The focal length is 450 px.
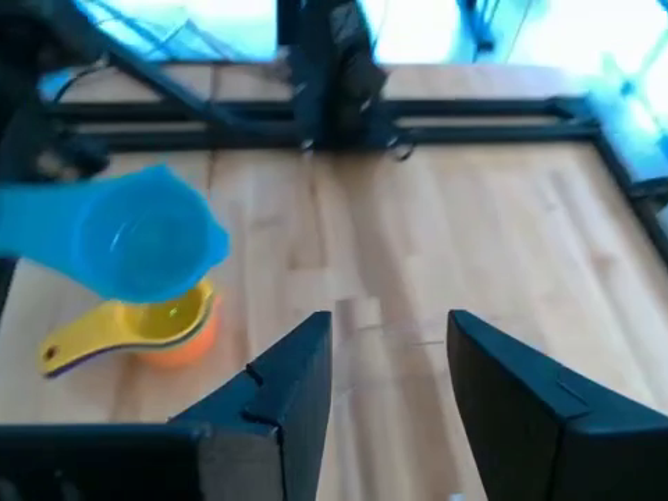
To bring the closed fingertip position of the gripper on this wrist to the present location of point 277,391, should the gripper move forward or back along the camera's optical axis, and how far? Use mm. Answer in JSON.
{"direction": "back", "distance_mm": 43}

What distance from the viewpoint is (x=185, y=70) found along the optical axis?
65.4 centimetres

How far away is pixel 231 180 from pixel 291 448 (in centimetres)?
51.3

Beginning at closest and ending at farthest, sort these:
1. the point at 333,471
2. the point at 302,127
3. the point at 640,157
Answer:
the point at 333,471
the point at 302,127
the point at 640,157

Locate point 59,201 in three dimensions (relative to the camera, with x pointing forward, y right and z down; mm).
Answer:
(220, -131, -24)

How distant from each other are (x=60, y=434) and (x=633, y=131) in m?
0.797

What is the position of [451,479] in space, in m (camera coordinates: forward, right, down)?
(0.386, 0.102, 0.199)

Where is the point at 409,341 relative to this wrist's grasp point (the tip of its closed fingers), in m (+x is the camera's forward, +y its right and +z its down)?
(0.346, 0.062, 0.073)

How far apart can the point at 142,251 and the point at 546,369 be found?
0.206 meters

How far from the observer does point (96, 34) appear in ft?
0.889

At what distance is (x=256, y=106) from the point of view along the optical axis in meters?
0.606

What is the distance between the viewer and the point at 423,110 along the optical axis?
2.086 ft

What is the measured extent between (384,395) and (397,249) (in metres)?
0.168

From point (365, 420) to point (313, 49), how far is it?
1.250 ft

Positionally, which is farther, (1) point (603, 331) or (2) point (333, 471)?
(1) point (603, 331)

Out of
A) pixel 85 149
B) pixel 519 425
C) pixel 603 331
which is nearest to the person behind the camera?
pixel 519 425

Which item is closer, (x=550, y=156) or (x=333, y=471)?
(x=333, y=471)

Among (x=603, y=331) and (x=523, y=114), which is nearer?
(x=603, y=331)

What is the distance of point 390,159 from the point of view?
0.594 metres

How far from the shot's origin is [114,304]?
0.381 meters

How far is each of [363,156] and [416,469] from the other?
1.233 ft

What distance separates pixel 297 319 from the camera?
1.502ft

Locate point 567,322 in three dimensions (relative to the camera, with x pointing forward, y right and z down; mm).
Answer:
(482, 255, 79)

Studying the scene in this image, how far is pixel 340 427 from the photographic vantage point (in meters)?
0.403

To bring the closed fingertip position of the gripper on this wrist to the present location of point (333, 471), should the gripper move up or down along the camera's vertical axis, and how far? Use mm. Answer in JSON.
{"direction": "down", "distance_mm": 169}

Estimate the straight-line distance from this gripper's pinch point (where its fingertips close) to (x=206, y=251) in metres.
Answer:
0.142

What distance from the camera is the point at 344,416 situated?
0.409m
